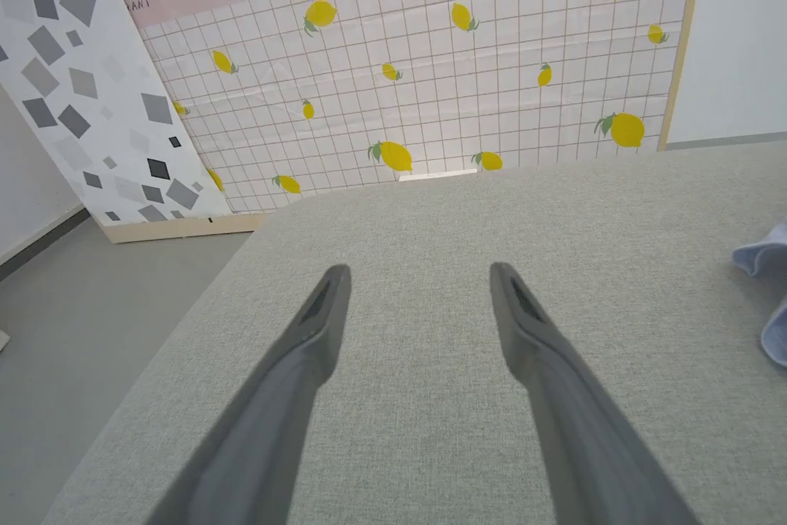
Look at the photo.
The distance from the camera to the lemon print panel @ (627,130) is thirty-four inches.
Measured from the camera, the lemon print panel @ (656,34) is twenty-nine inches away.
